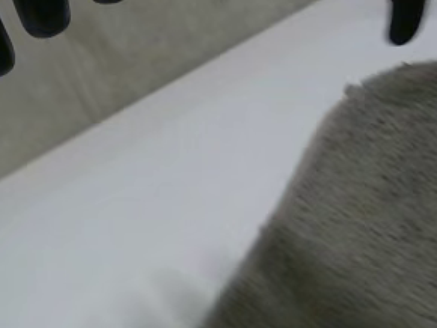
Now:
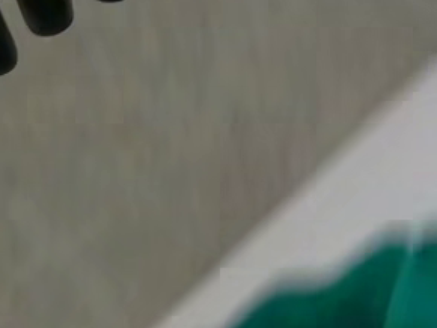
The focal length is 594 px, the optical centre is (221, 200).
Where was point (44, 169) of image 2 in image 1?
out of view
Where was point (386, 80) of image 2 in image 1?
[46, 130]
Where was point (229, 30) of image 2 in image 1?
out of view
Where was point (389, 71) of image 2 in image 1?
[50, 124]
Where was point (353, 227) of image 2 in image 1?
out of view
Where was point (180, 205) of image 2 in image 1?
out of view
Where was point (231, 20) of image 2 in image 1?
out of view
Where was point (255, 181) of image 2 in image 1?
out of view
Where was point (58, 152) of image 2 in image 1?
out of view
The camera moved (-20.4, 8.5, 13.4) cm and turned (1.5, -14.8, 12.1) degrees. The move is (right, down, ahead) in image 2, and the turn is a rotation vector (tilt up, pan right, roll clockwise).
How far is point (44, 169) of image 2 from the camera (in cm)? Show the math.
Same point in image 1: out of view, so can't triangulate
Depth by eye ≈ 54.9 cm
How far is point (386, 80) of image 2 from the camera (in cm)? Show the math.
Same point in image 1: (46, 130)
Lens distortion: small
Corrected for the turn = (46, 130) rotated by (-1.5, 14.8, -12.1) degrees = (195, 169)
Shift in x = 195 − 386 = -191 px
Pixels from centre = 195 − 221 = -26 px
Depth = (focal length × move right − pixels from centre × move ahead) / shift = (594 × (-20.4) − (-26) × 13.4) / (-191) = (-12117.6 − (-348.4)) / (-191) = -11769.2 / (-191) = 61.6 cm
